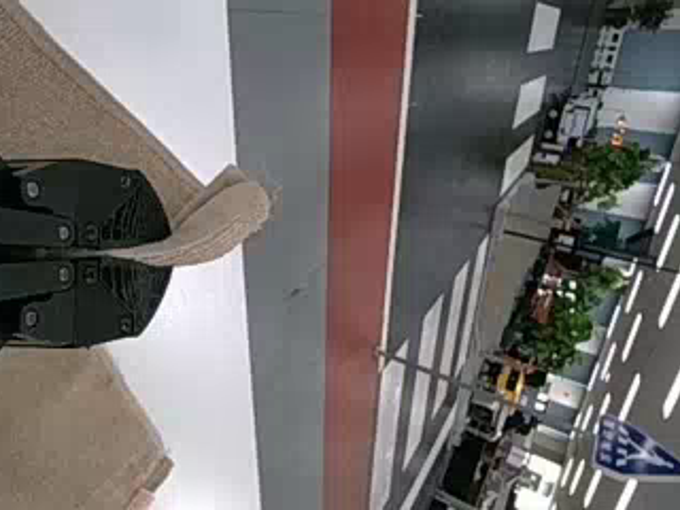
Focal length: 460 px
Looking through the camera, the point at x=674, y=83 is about 11.189 meters away.
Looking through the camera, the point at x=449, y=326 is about 5.623 meters away.
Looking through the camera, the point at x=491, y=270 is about 6.954 meters away.
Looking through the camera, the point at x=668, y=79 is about 11.229 meters away.
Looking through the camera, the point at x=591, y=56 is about 11.405 meters away.
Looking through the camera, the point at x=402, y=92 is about 2.902 meters away.
